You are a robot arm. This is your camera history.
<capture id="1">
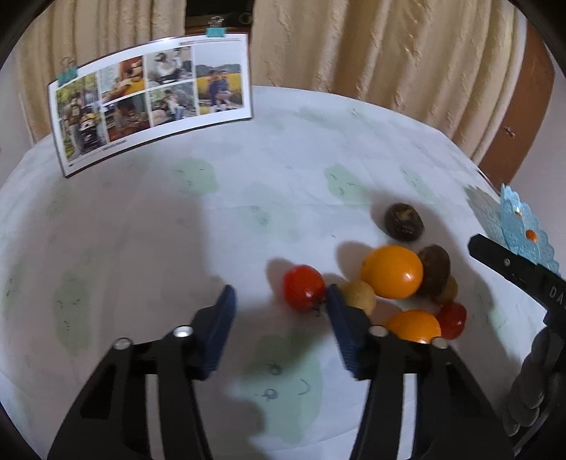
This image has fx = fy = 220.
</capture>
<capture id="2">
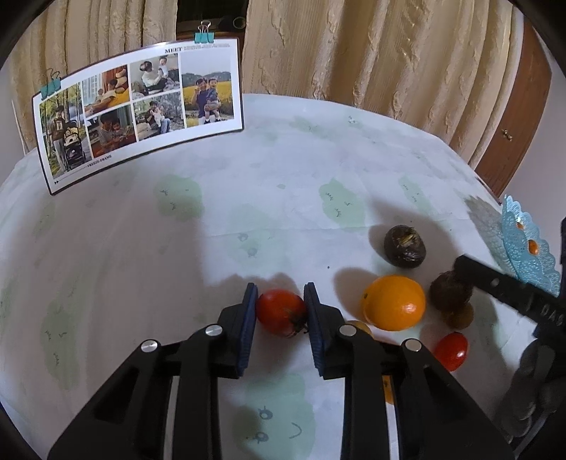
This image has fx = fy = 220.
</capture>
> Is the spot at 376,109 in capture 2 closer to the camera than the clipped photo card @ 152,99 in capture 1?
No.
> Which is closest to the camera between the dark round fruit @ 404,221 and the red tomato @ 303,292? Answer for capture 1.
The red tomato.
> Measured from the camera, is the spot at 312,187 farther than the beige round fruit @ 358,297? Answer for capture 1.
Yes.
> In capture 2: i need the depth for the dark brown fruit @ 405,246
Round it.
15 cm.
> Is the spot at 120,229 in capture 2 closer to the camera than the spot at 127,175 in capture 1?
Yes.
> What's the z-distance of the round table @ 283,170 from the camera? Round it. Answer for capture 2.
23 cm.
